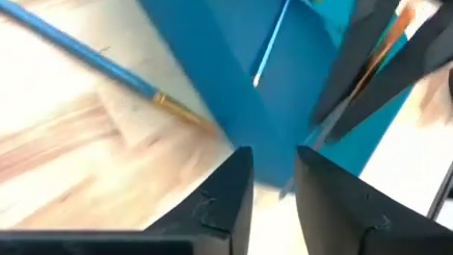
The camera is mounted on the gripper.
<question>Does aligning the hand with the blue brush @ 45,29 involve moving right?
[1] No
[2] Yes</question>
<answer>[1] No</answer>
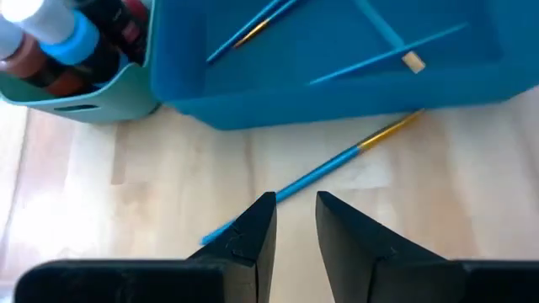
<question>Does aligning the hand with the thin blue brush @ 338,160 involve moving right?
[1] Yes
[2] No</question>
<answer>[1] Yes</answer>
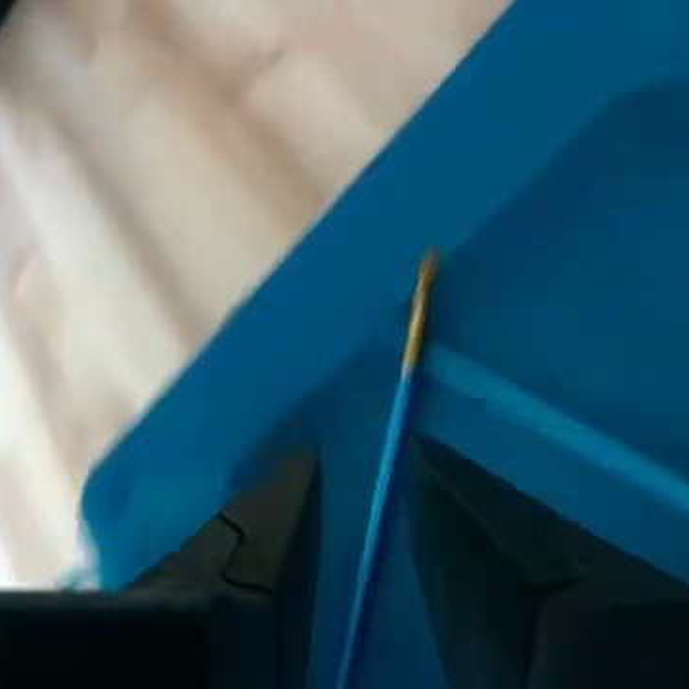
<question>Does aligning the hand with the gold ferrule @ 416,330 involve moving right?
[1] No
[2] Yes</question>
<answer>[2] Yes</answer>
